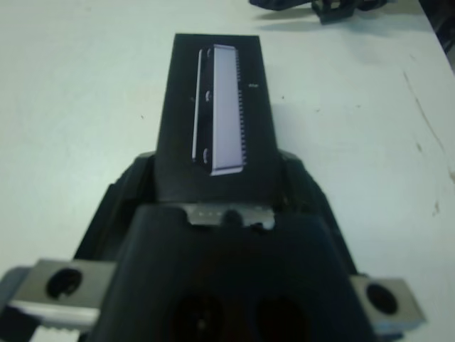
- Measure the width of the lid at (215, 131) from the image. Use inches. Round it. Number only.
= 2
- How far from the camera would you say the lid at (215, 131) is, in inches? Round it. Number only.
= 4
